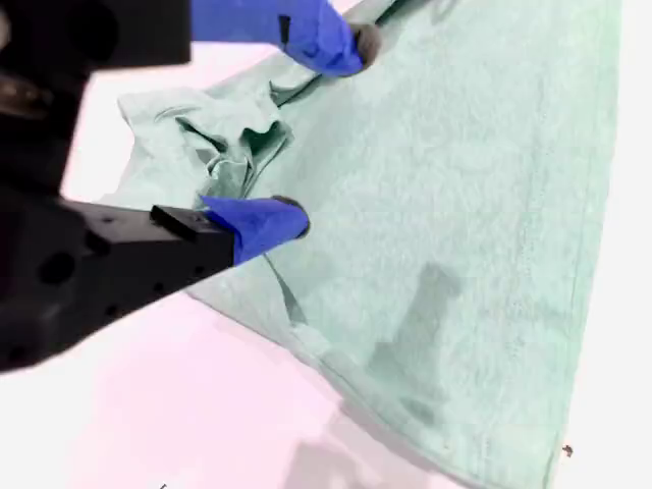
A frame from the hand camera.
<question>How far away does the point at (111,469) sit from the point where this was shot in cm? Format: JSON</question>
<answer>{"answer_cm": 23.8}</answer>
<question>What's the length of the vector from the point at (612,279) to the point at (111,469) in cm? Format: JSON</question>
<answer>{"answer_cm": 25.9}</answer>
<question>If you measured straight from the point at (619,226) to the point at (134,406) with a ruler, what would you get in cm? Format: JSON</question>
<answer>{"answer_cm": 24.9}</answer>
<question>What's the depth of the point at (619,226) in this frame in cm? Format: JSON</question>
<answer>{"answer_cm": 13.2}</answer>
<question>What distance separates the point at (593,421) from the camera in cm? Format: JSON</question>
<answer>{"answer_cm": 12.3}</answer>
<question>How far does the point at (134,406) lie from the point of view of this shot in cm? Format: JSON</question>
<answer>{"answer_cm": 24.3}</answer>
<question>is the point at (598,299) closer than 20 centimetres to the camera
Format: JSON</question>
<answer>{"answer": true}</answer>
